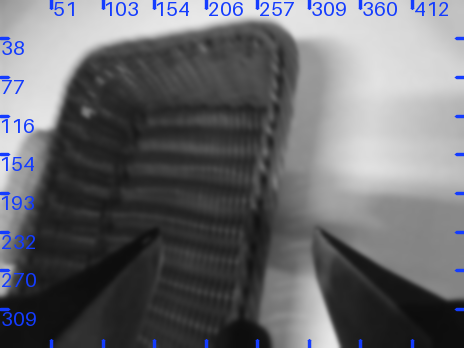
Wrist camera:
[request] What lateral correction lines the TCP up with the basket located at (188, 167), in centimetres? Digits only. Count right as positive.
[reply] -3.9
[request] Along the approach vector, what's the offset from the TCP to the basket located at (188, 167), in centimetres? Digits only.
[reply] 12.9
